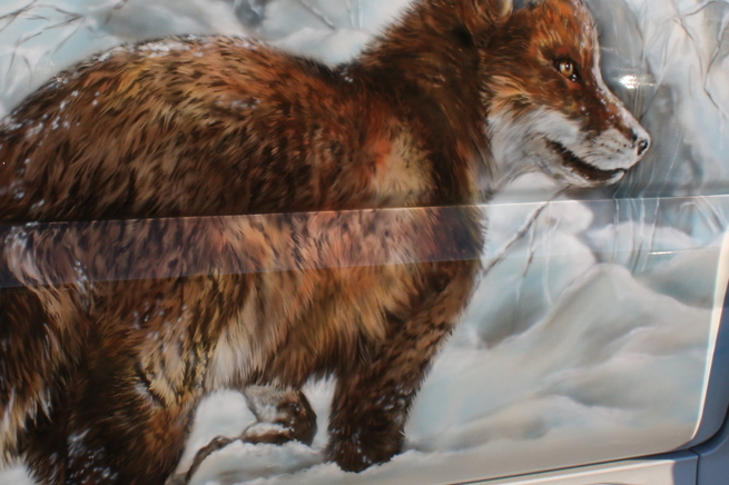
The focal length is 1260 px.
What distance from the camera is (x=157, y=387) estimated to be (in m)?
1.68

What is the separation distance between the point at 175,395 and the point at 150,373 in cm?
5

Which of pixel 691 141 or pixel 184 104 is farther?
pixel 691 141

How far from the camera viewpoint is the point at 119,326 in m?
1.64

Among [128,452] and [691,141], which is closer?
[128,452]

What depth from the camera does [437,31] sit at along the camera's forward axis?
1.80 m

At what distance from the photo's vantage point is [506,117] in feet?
6.11

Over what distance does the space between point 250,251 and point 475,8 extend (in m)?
0.48

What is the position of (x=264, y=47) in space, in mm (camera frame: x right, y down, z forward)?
(-134, -262, 1684)

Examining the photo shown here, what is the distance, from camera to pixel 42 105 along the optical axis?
1.55 metres

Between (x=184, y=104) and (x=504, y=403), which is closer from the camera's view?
(x=184, y=104)

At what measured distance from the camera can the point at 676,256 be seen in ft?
6.60

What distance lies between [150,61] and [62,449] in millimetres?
524

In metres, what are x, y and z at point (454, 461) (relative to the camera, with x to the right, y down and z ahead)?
(0.13, 0.33, 1.94)

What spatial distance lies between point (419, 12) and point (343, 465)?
2.15 ft

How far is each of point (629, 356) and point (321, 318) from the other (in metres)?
0.52

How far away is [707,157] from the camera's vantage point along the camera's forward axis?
2021 millimetres

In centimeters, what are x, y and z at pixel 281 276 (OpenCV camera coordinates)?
(-12, 5, 174)

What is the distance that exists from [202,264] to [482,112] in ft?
1.54

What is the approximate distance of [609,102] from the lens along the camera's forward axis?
193 cm

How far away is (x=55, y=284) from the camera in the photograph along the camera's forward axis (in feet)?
5.23
